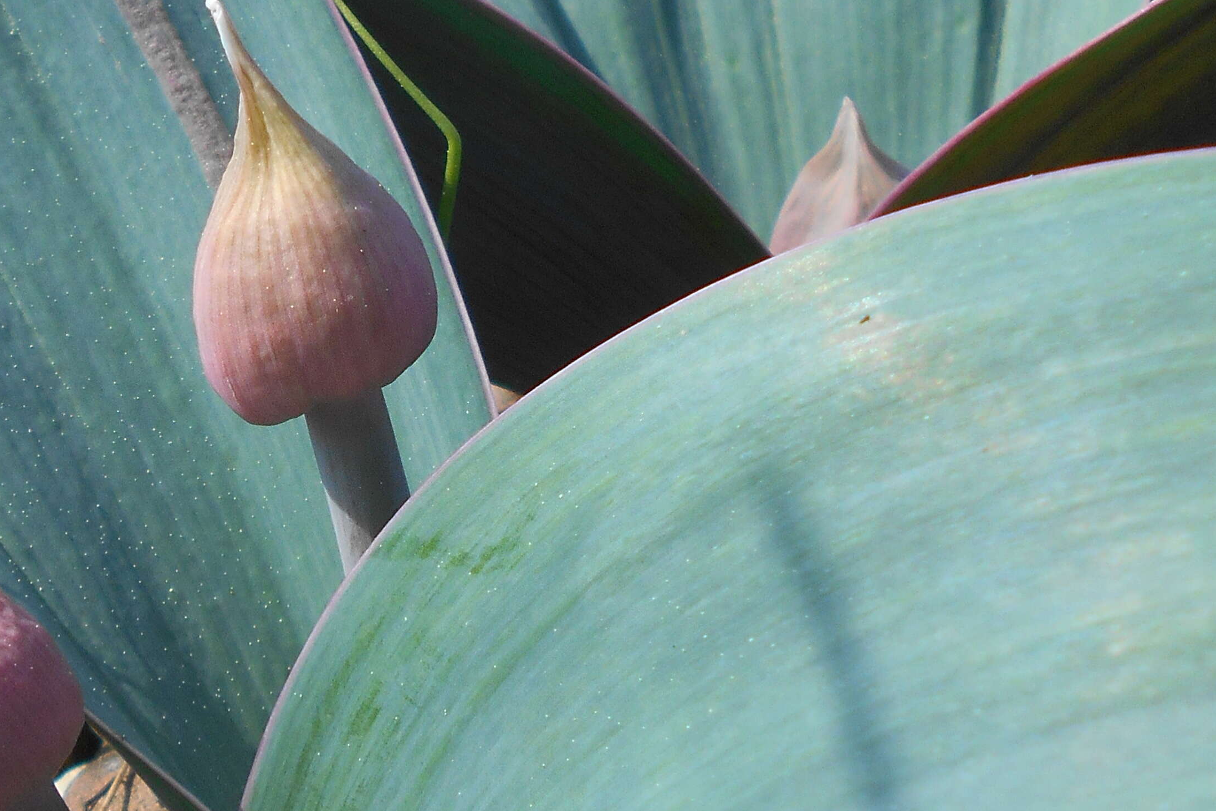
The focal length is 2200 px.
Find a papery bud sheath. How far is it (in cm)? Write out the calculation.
Position in the image: (304, 267)
Edges: (215, 2), (328, 399)
Size in pixels = √((328 − 215)² + (399 − 2)²) = 413 px
Physical size ≈ 3.9 cm
Depth = focal length × physical size / size in pixels = 2200 × 3.9 / 413 = 20.8 cm
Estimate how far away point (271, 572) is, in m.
0.259
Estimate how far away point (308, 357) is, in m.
0.208
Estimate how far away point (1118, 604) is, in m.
0.175
